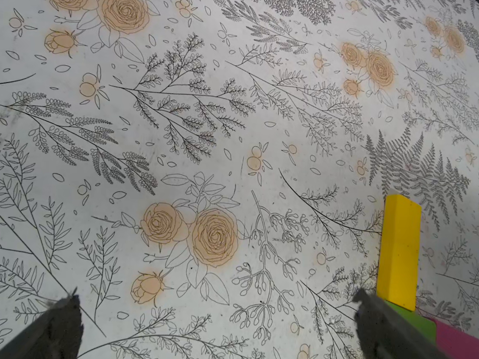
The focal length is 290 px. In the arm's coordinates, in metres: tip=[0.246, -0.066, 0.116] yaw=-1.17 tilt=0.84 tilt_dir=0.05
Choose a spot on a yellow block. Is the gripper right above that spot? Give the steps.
Yellow block: pixel (404, 212)
Where the gripper would land: (152, 274)
Gap right in the picture ≈ 0.226 m
Gap up in the picture ≈ 0.043 m
Picture right, in the arm's axes = (cos(yaw), sin(yaw)) = (cos(-1.17), sin(-1.17)) = (0.390, -0.921)
Picture up, in the arm's axes = (-sin(yaw), cos(yaw)) = (0.921, 0.390)
Move = gap right × picture right + gap up × picture up = 0.226 × (0.390, -0.921) + 0.043 × (0.921, 0.390) = (0.128, -0.191) m
Target = tip + move = (0.246, -0.066) + (0.128, -0.191) = (0.374, -0.257) m
Distance to move = √(0.128² + (-0.191)²) = 0.230 m
Lined up (within 0.02 m)? 0.230 ≥ 0.02, so no
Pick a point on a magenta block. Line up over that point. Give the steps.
Magenta block: pixel (458, 343)
Where the gripper would land: (152, 274)
Gap right in the picture ≈ 0.267 m
Gap up in the picture ≈ -0.060 m
Picture right, in the arm's axes = (cos(yaw), sin(yaw)) = (cos(-1.17), sin(-1.17)) = (0.390, -0.921)
Picture up, in the arm's axes = (-sin(yaw), cos(yaw)) = (0.921, 0.390)
Move = gap right × picture right + gap up × picture up = 0.267 × (0.390, -0.921) + (-0.060) × (0.921, 0.390) = (0.049, -0.269) m
Target = tip + move = (0.246, -0.066) + (0.049, -0.269) = (0.295, -0.335) m
Distance to move = √(0.049² + (-0.269)²) = 0.273 m
Lined up already (within 0.02 m)? 0.273 ≥ 0.02, so no
